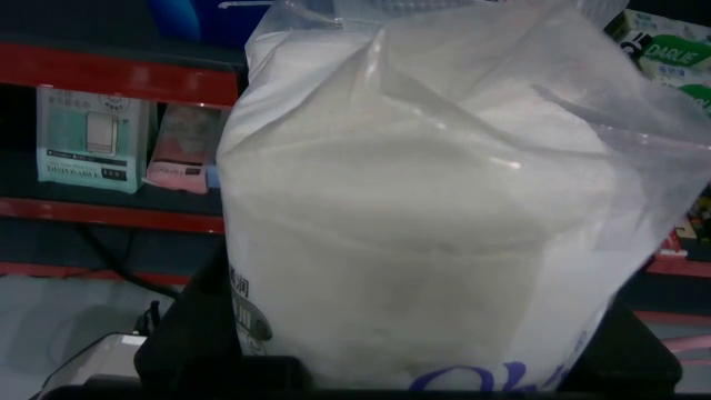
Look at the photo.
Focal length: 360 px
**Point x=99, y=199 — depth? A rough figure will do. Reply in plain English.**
As far as I can tell, point x=99, y=199 is 71 centimeters from the camera.

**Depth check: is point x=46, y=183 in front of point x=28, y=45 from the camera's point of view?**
Nope

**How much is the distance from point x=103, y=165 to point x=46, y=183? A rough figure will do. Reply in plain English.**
In the real scene, point x=103, y=165 and point x=46, y=183 are separated by 12 centimeters, point to point.

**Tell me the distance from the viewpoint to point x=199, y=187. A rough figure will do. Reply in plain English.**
The camera's distance to point x=199, y=187 comes out to 73 centimeters.

